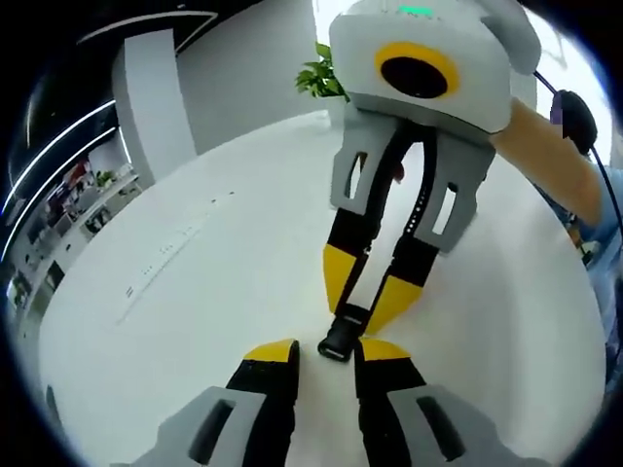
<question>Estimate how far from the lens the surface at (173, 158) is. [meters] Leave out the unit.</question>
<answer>1.999</answer>
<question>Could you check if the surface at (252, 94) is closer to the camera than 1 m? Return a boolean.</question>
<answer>false</answer>
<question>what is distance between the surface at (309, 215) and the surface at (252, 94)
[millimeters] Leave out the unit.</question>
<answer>2879</answer>
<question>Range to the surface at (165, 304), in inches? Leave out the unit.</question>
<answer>6.5</answer>
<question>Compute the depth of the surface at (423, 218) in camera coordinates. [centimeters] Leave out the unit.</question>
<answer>10.2</answer>
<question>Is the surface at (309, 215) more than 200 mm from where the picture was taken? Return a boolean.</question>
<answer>true</answer>
